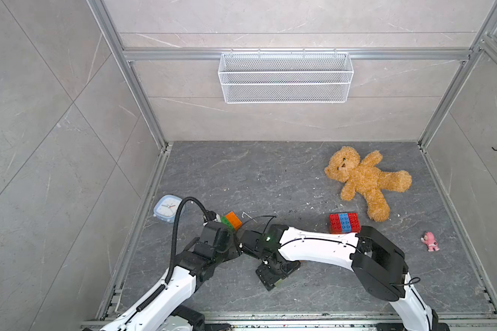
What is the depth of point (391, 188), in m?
0.955
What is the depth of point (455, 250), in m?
0.918
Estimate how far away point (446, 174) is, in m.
1.125
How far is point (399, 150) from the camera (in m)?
1.210
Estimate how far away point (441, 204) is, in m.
1.040
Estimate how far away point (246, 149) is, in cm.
121.2
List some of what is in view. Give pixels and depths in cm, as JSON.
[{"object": "white wire mesh basket", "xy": [323, 80], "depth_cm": 90.0}, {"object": "pink small toy", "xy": [428, 238], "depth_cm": 91.7}]
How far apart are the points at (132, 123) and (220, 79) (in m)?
0.428
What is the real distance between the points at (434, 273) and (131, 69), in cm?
122.7
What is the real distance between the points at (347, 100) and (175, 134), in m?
0.768
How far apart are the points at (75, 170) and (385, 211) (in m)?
0.953
